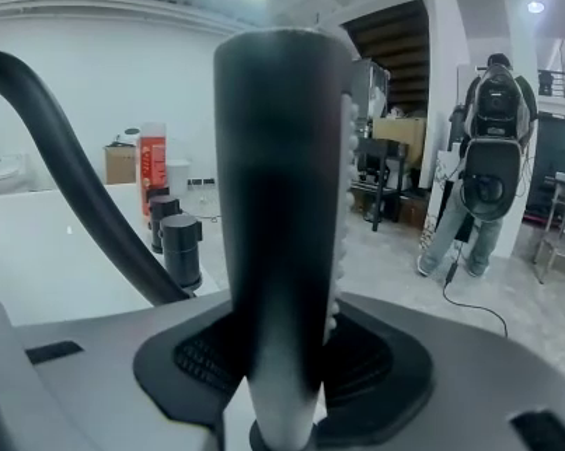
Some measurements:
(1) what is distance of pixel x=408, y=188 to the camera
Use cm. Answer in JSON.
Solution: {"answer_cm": 231.3}
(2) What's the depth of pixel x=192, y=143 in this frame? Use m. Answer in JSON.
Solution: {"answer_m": 3.071}
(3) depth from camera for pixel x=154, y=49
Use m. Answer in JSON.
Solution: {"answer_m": 2.154}
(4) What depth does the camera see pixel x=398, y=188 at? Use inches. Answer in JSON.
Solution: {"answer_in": 81.4}
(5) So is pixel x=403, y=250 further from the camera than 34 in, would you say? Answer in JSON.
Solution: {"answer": true}
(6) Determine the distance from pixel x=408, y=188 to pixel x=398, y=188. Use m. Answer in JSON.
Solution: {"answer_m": 0.382}
